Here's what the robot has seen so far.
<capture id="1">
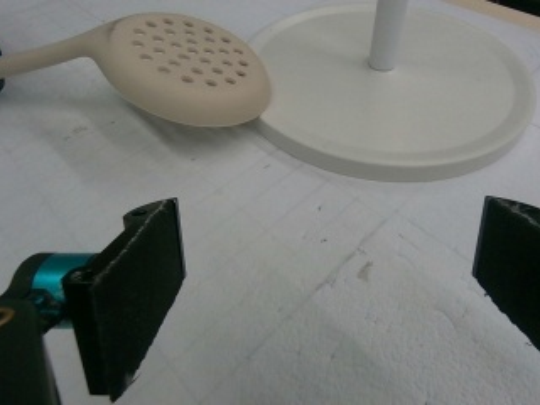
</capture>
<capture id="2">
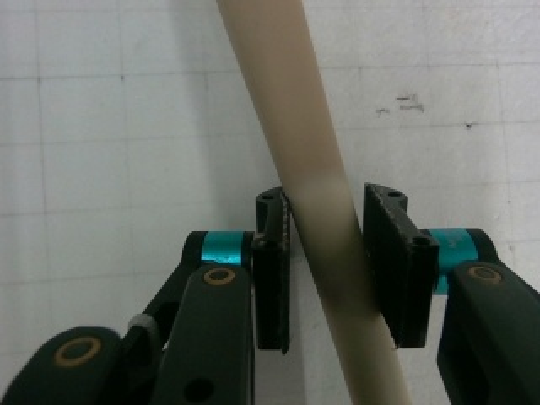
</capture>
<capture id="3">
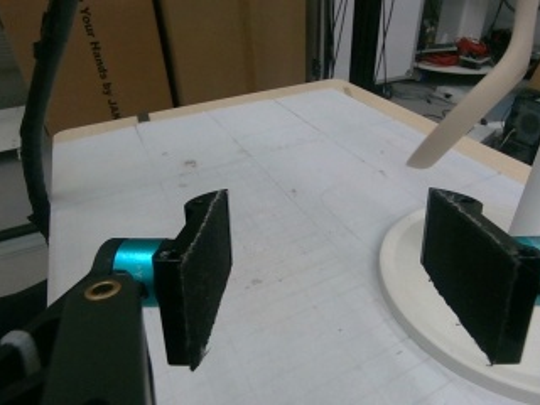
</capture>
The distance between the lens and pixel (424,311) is 0.269 meters.
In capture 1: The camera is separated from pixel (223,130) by 0.236 meters.
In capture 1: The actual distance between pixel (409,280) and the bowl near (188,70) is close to 0.159 meters.
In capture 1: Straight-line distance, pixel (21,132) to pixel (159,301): 0.217 meters.
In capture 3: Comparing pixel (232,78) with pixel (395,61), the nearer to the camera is pixel (232,78).
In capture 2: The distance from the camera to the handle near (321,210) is 0.082 meters.
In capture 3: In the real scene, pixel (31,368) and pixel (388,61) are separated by 3.204 meters, point to point.
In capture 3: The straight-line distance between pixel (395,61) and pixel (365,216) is 2.938 meters.
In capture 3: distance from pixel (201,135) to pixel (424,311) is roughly 0.429 meters
